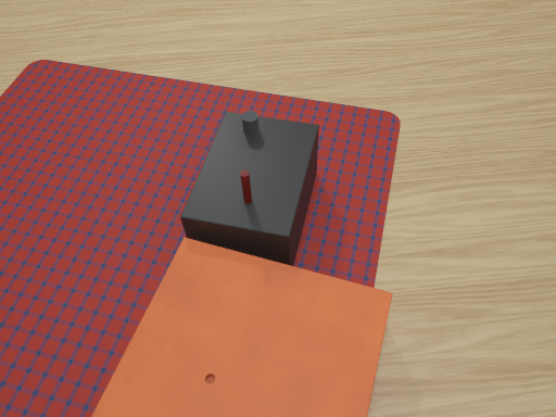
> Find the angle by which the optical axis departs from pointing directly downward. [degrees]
37
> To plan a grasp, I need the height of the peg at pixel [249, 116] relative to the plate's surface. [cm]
1.2
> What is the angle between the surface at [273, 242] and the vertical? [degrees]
0
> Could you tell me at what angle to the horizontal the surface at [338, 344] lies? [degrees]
0
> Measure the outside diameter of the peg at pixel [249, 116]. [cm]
1.0
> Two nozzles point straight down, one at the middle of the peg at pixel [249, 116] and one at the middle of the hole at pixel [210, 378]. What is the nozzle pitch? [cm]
15.6
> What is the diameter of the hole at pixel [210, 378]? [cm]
0.5
